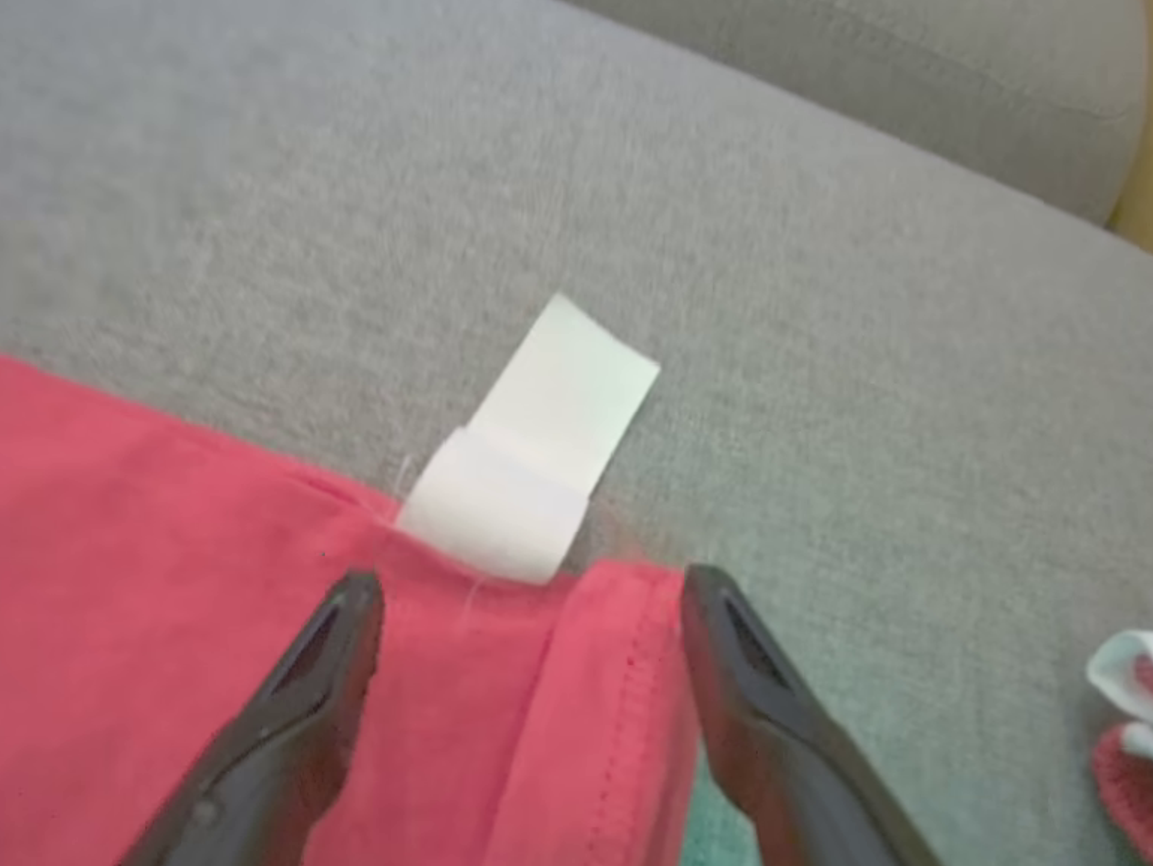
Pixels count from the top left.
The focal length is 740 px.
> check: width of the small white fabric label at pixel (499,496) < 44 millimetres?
Yes.
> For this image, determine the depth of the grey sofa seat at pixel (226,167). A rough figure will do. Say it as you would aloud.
One hundred forty-five millimetres.
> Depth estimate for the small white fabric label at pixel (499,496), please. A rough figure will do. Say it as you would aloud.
One hundred twenty millimetres.
